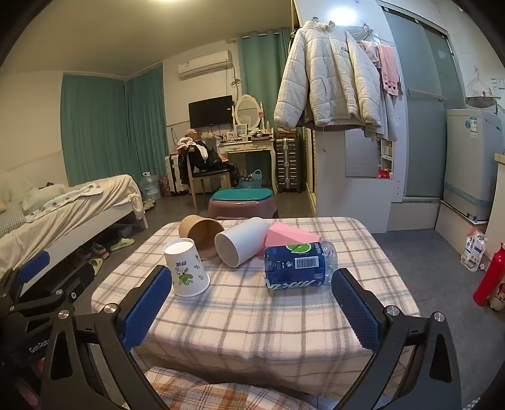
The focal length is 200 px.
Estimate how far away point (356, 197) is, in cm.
123.7
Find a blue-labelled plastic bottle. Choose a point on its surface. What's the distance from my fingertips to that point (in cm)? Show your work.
Where the fingertips would meet: at (253, 265), depth ≈ 12.9 cm
Blue-labelled plastic bottle: at (298, 263), depth ≈ 26.4 cm
Ahead = object depth - fingertip depth = 26.4 - 12.9 = 13.5 cm
Right of the fingertips ≈ 6.5 cm
Down from the fingertips ≈ 3.7 cm
Distance = √(ahead² + right² + down²) = √(13.5² + 6.5² + 3.7²) = 15.4 cm
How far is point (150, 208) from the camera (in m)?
2.413
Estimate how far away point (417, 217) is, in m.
1.214
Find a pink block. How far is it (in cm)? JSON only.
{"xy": [292, 237], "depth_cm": 34.4}
